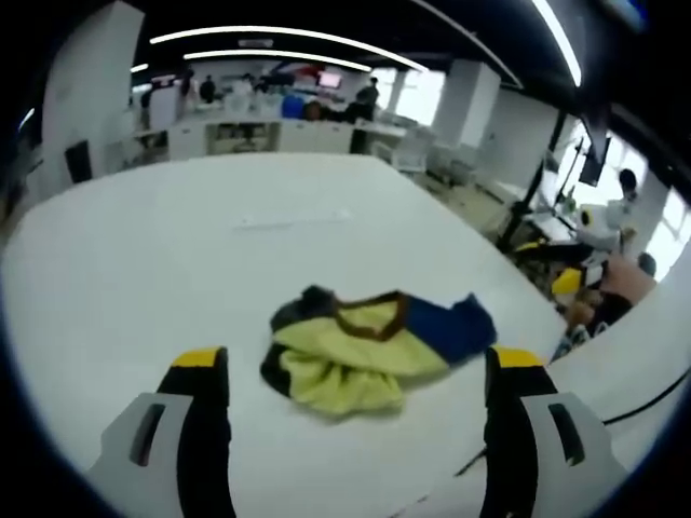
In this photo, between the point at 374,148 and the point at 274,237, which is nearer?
the point at 274,237

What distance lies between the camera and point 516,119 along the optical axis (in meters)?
3.22

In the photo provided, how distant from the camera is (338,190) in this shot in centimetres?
72.2

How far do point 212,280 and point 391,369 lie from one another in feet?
1.04

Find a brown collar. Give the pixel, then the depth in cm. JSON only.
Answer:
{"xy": [373, 334], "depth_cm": 28.3}

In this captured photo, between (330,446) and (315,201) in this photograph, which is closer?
(330,446)

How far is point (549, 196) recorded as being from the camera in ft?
2.06

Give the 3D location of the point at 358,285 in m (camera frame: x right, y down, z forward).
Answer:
(0.007, 0.059, 0.412)

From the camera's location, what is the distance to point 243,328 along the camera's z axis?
289 millimetres

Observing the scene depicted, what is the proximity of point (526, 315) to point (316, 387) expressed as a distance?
508 mm

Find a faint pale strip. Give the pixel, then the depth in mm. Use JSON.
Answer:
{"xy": [292, 220], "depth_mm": 528}

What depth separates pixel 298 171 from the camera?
0.80m

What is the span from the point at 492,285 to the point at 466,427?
0.37 metres

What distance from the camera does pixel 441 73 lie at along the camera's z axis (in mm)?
4288

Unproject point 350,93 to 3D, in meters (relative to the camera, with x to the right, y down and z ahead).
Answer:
(-0.146, -5.009, 5.961)

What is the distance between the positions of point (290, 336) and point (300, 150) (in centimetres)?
229.5

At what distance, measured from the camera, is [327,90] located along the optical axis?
14.519 ft

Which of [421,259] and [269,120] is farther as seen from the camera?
[269,120]

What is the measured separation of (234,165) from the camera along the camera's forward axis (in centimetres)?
74.6
